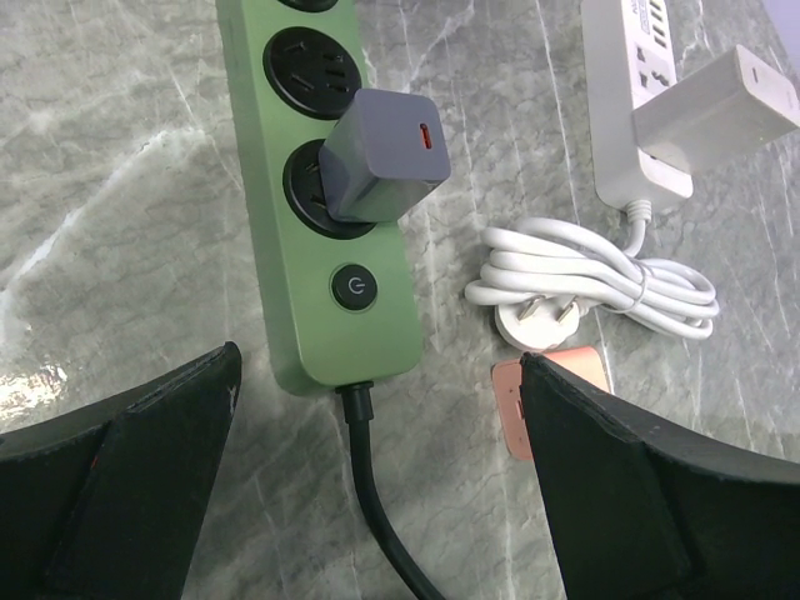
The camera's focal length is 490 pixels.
The gripper is, relative to the white power strip at (626, 31) in this image, on the left.
From the camera's view, the green power strip at (326, 346) is located, with respect to the hand, on the left.
For the white power strip at (626, 31) versus the grey charger in the camera frame, the vertical direction is up.
Since the grey charger won't move, the white power strip at (626, 31) must go to the left in the image to meet it.
toward the grey charger, the camera-relative depth direction for the white power strip at (626, 31): closer
the depth move for the white power strip at (626, 31) to reach the green power strip at (326, 346), relative to the camera, is closer
